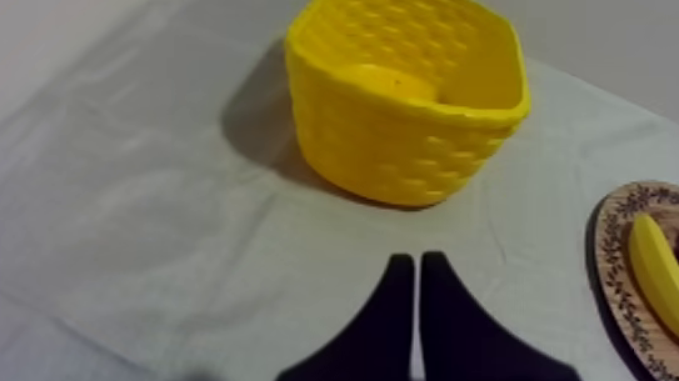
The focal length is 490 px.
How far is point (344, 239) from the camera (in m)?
0.366
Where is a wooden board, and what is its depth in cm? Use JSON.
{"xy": [664, 351], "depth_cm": 33.5}
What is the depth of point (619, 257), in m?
0.404
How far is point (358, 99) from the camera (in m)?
0.322
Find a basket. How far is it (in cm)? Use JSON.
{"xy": [417, 61], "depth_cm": 53.3}
